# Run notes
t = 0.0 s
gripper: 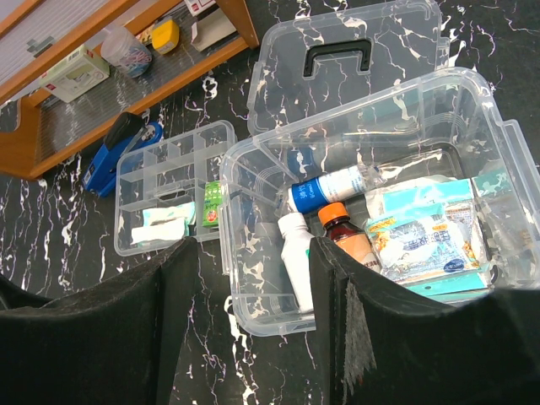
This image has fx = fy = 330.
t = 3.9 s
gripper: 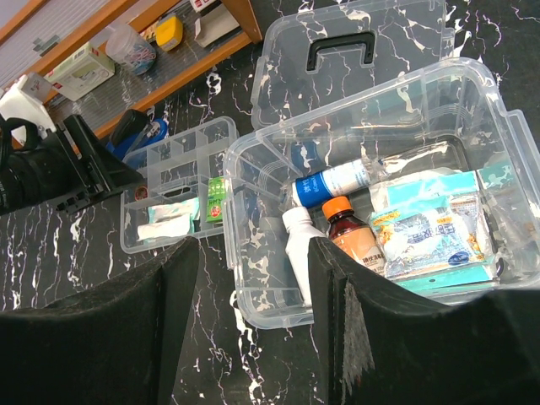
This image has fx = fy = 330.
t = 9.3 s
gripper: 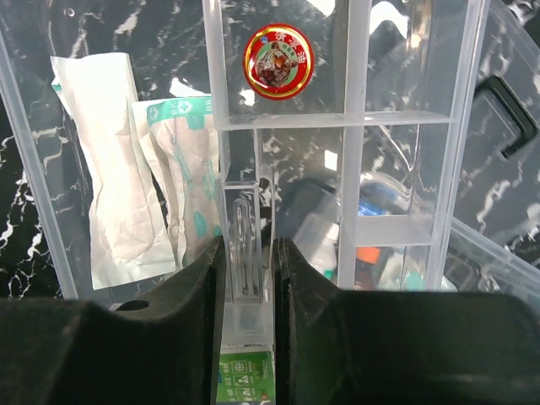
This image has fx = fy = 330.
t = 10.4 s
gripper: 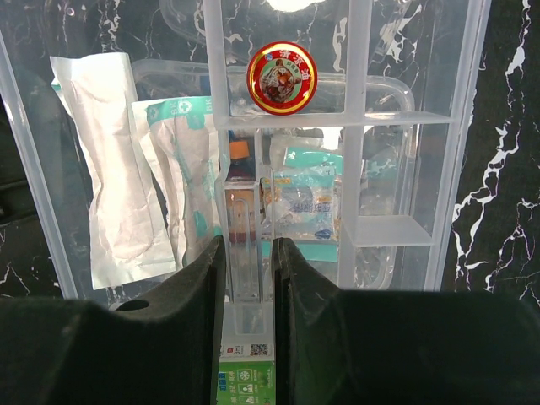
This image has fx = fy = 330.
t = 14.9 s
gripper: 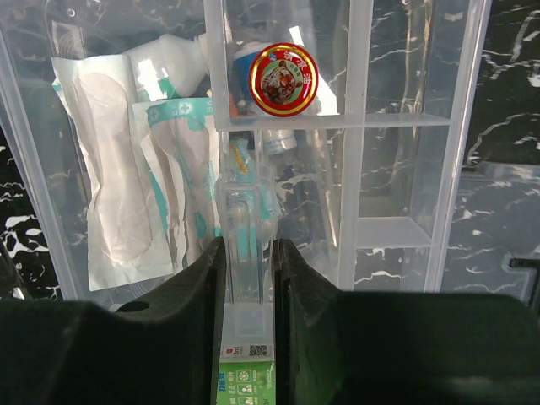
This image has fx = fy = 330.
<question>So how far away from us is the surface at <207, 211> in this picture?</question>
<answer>around 13.8 centimeters</answer>
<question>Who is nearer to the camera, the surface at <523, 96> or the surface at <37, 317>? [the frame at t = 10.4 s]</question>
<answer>the surface at <37, 317></answer>
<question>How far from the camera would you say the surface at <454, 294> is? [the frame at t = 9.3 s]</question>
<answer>around 3.5 centimeters</answer>
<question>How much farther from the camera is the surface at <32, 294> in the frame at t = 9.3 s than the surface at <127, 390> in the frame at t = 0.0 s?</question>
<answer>30.1 centimeters</answer>
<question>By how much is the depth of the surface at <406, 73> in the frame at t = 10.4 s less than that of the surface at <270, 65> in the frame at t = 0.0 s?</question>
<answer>11.9 centimeters</answer>
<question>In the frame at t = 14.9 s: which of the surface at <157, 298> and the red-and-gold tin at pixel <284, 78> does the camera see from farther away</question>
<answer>the red-and-gold tin at pixel <284, 78></answer>
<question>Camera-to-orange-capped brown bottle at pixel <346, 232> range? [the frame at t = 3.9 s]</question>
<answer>around 31.8 centimeters</answer>
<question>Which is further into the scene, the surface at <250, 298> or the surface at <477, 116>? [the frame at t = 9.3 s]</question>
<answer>the surface at <477, 116></answer>
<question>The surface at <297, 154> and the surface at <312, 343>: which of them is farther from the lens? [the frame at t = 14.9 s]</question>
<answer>the surface at <297, 154></answer>
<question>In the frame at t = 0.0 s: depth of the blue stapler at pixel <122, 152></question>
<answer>around 50.1 centimeters</answer>
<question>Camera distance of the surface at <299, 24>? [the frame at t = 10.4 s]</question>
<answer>around 33.5 centimeters</answer>
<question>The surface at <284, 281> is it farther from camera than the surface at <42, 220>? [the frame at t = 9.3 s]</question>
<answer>no</answer>
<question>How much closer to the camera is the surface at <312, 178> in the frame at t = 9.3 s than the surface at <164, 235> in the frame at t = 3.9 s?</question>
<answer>9.9 centimeters</answer>
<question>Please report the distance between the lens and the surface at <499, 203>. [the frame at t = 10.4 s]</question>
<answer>around 35.1 centimeters</answer>
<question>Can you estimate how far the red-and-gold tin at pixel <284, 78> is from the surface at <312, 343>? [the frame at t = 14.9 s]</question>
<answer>around 9.6 centimeters</answer>
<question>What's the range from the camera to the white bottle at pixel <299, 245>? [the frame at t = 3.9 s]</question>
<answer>around 33.6 centimeters</answer>
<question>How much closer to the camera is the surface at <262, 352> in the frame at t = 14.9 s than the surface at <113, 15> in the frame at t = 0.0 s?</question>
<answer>22.0 centimeters</answer>
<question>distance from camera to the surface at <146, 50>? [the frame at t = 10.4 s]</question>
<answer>around 34.9 centimeters</answer>
